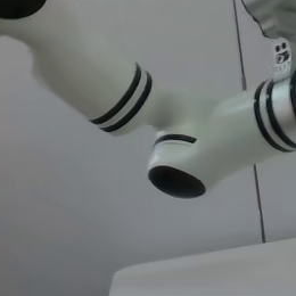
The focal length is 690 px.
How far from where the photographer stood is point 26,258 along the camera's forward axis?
881 millimetres

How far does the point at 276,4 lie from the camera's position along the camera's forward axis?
0.459 meters

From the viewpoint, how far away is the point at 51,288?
0.886 metres

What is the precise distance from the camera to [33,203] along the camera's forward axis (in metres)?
0.871

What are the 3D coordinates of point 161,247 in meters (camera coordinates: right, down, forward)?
(0.018, 0.125, 0.878)

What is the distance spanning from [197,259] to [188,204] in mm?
72

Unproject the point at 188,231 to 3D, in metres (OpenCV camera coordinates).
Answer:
(0.051, 0.106, 0.877)

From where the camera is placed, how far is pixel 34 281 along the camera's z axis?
2.902ft

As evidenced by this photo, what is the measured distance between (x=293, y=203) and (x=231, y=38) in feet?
0.736

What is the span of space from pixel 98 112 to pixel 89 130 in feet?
1.060

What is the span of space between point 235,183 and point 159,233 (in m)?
0.112

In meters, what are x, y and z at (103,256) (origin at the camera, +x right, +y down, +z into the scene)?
(-0.053, 0.134, 0.880)

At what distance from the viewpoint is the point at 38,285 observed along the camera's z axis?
2.903 ft

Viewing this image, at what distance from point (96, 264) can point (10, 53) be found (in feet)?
0.914

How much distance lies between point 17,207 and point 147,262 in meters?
0.171

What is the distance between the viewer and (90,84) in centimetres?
52.2

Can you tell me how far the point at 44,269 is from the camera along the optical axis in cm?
88.2

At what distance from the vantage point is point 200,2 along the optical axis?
82.9 centimetres
